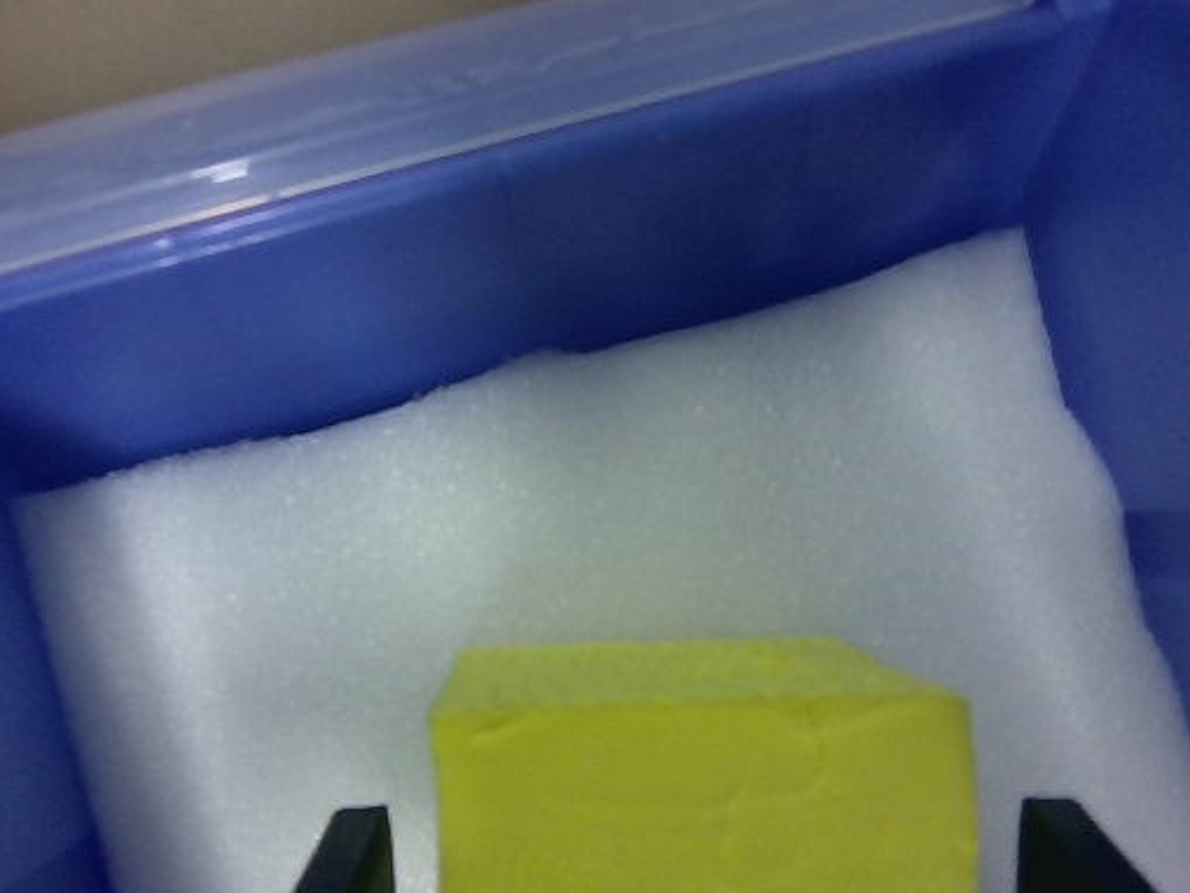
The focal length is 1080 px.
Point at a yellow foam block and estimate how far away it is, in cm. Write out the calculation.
Pixel: (718, 819)
Edge pixels: (440, 821), (976, 821)
Size in the image = 976 - 440 = 536 px
Actual size ≈ 5.6 cm
Distance from the camera = focal length * actual size / size in the image = 1080 * 5.6 / 536 = 11.3 cm
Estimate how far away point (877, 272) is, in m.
0.18
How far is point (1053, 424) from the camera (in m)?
0.18
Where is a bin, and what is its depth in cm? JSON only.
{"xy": [298, 246], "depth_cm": 14.3}
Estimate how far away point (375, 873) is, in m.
0.13
